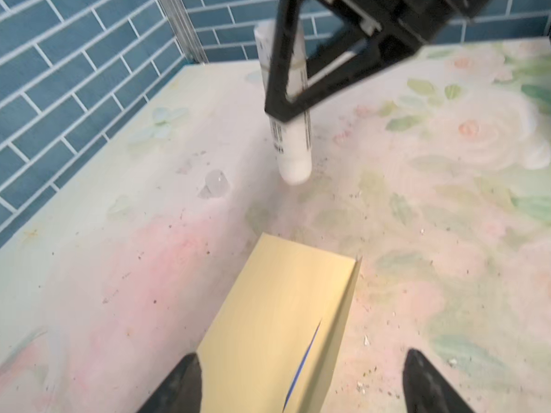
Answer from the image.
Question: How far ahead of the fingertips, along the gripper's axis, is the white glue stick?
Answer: 11.8 cm.

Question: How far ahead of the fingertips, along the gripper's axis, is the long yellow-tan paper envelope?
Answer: 12.6 cm.

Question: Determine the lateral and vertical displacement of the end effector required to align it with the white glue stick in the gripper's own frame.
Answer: 0.3 cm to the left, 3.0 cm up.

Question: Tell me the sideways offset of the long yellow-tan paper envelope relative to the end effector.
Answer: 2.1 cm to the left.

